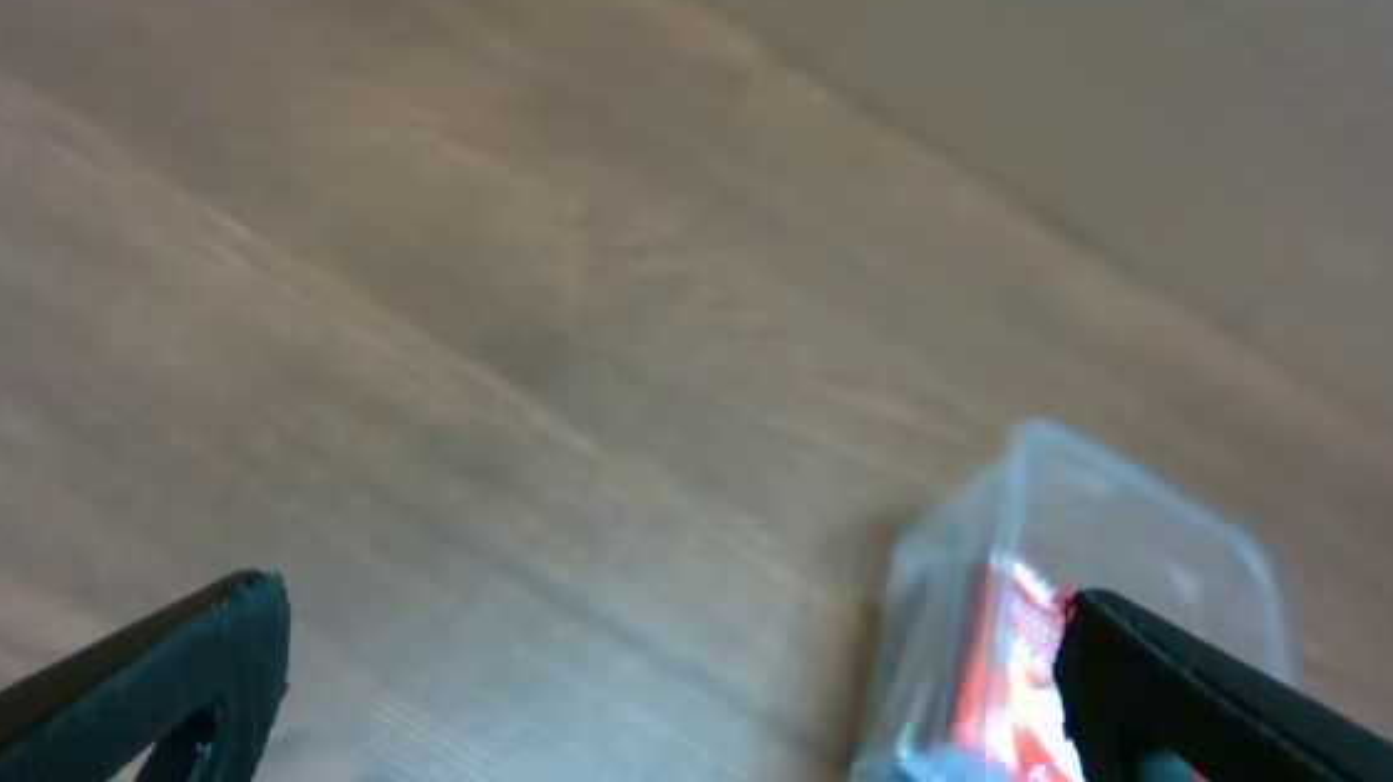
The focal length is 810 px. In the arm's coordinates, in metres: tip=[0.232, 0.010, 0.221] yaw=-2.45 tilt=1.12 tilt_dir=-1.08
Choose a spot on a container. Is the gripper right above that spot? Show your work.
Container: at (1068, 522)
Going straight down, the gripper lands: below the picture
Gap right in the picture ~ 0.267 m
Gap up in the picture ~ 0.118 m
Picture right, in the arm's axes = (cos(yaw), sin(yaw)) = (cos(-2.45), sin(-2.45)) = (-0.770, -0.638)
Picture up, in the arm's axes = (-sin(yaw), cos(yaw)) = (0.638, -0.770)
Move = gap right * picture right + gap up * picture up = 0.267 * (-0.770, -0.638) + 0.118 * (0.638, -0.770) = (-0.130, -0.261) m
Goal = tip + move = (0.232, 0.010) + (-0.130, -0.261) = (0.102, -0.251) m
Length of the move = sqrt((-0.130)**2 + (-0.261)**2) = 0.292 m
Lined up (within 0.02 m)? 0.292 >= 0.02, so no
